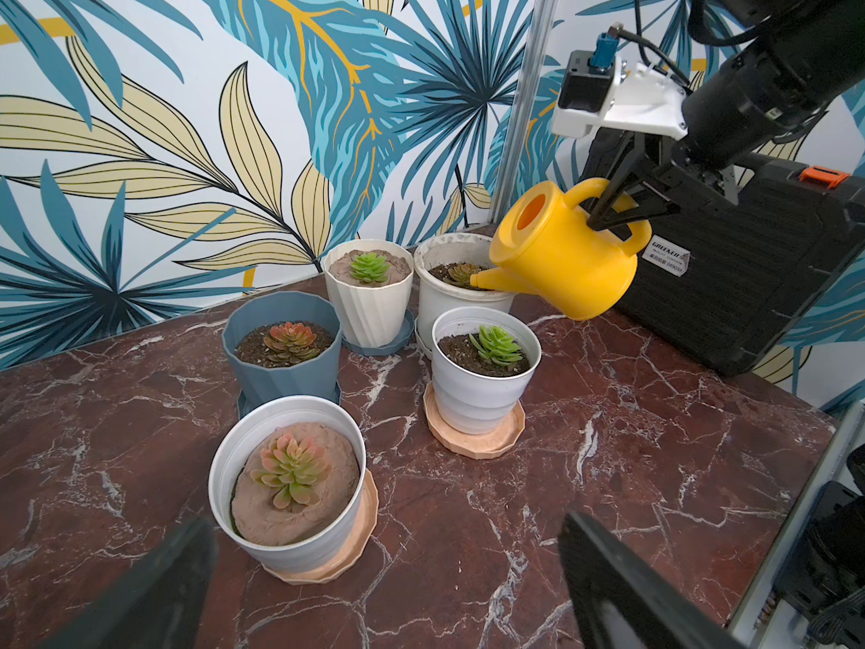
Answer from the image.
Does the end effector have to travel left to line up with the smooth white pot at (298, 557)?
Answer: yes
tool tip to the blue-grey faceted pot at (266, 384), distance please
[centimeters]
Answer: 32.2 cm
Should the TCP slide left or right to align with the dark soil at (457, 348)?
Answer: right
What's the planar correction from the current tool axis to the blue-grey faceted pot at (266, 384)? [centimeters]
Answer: 12.9 cm left; 14.3 cm down
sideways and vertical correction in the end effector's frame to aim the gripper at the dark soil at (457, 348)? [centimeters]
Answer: 9.3 cm right; 15.4 cm down
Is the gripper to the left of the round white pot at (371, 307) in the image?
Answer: no
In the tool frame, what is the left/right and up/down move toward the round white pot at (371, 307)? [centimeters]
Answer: 2.2 cm left; 12.7 cm down
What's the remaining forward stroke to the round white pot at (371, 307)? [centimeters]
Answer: 40.7 cm
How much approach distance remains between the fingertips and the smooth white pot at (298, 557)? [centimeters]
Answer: 11.4 cm
